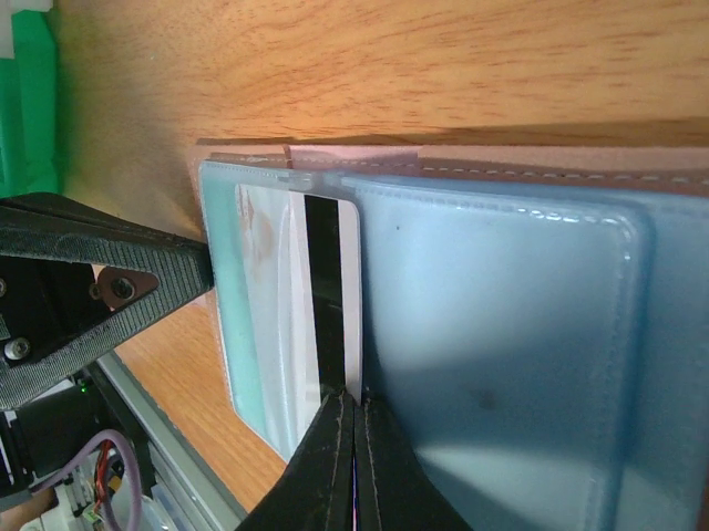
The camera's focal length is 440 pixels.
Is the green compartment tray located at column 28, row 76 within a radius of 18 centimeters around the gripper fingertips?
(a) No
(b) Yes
a
